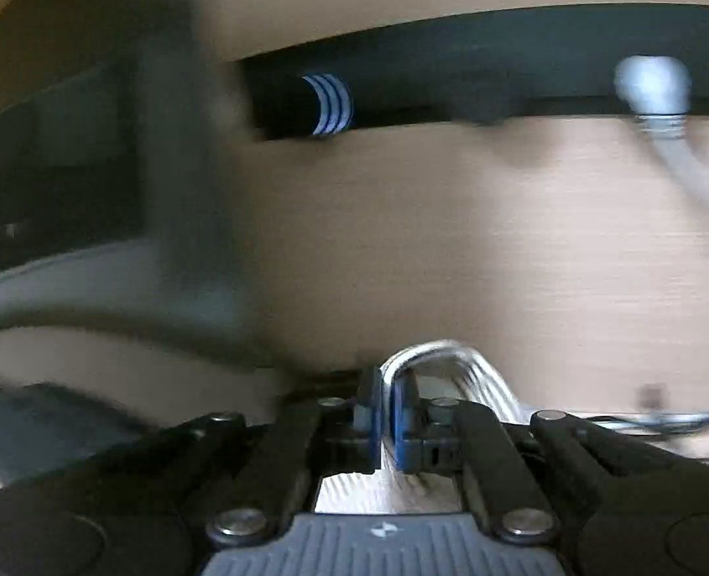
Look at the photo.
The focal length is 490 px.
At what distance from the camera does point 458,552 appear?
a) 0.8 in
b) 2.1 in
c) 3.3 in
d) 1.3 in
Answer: b
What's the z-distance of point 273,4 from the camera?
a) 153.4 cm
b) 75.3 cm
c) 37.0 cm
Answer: c
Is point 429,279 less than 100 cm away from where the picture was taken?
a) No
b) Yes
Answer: b
